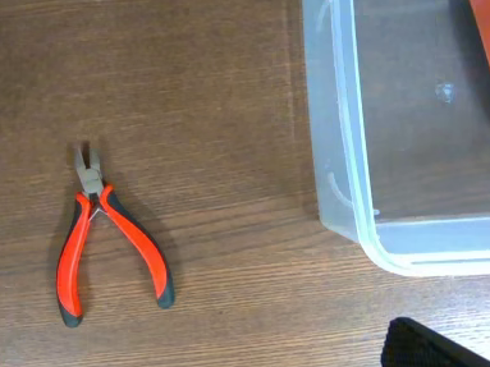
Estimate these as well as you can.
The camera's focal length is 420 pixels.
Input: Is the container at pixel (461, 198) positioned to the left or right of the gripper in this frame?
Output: right
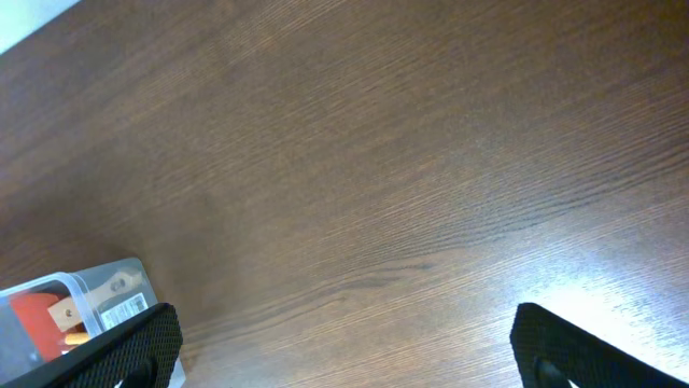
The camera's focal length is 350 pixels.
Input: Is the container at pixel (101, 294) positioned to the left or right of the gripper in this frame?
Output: left
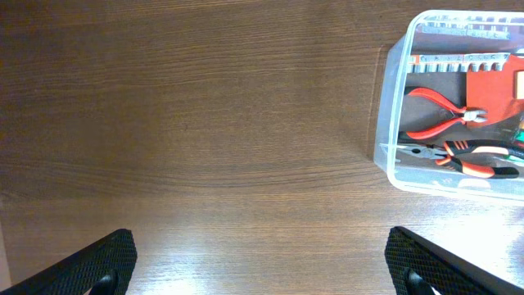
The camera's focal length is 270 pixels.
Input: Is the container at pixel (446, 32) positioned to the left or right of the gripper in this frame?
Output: right
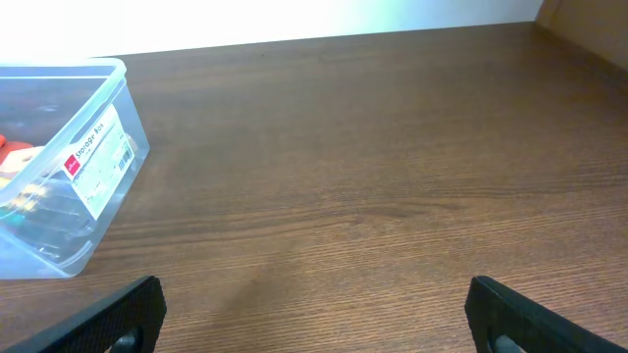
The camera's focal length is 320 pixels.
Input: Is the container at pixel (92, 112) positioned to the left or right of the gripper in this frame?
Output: left
